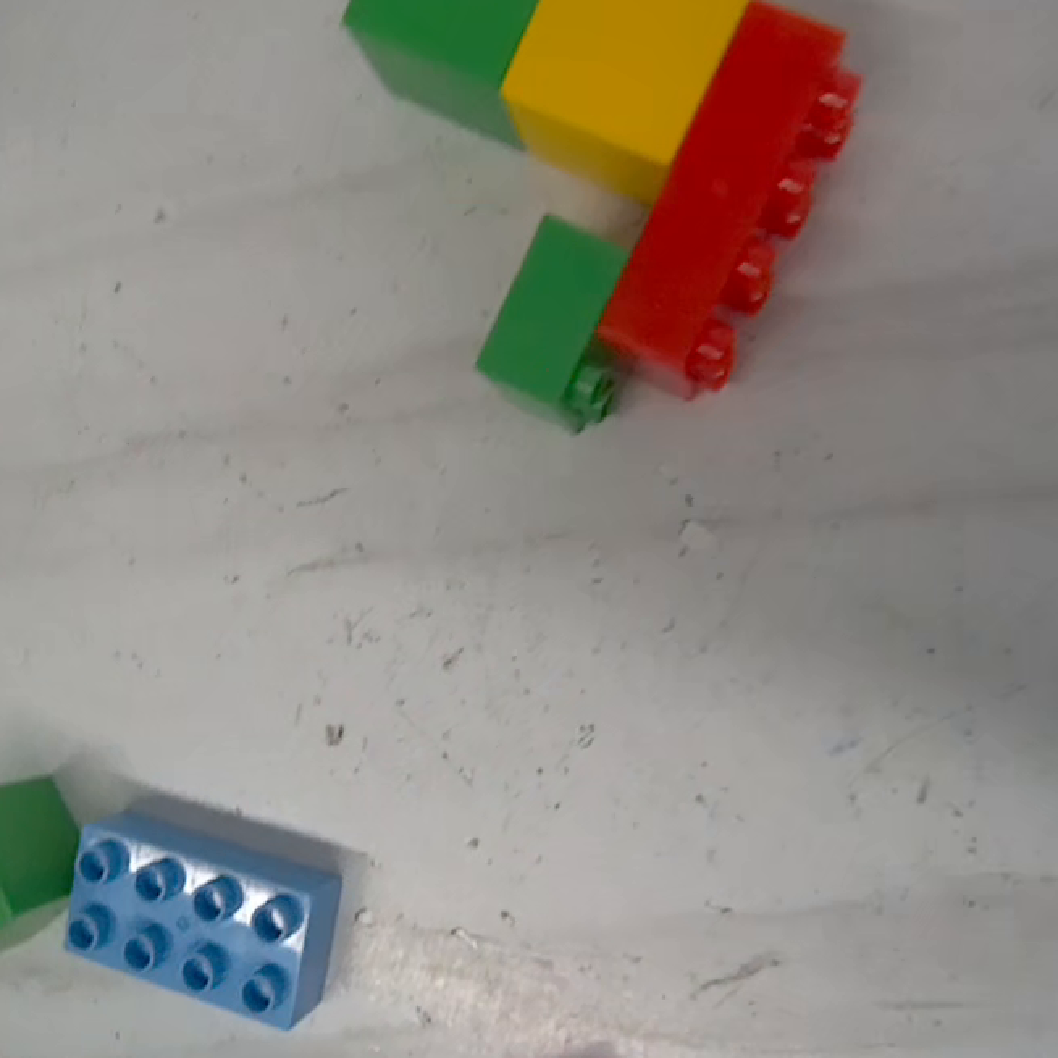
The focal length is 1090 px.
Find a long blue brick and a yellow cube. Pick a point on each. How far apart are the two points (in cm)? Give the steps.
Long blue brick: at (214, 921), depth ~ 25.3 cm
Yellow cube: at (624, 46), depth ~ 21.2 cm
Difference in the image plane ~ 19.0 cm
Depth difference = 25.3 - 21.2 = 4.1 cm
Total distance = sqrt(difference in the image plane**2 + depth difference**2) = sqrt(19.0**2 + 4.1**2) = 19.4 cm
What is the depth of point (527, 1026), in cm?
25.4
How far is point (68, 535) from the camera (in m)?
0.289
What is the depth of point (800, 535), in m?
0.234
